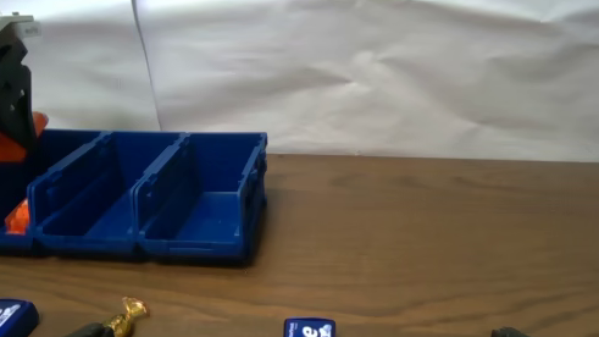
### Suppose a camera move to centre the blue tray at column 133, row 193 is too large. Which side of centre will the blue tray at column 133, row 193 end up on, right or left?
right

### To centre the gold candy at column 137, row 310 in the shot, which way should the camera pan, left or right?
left

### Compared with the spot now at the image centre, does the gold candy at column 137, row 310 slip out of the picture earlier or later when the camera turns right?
earlier

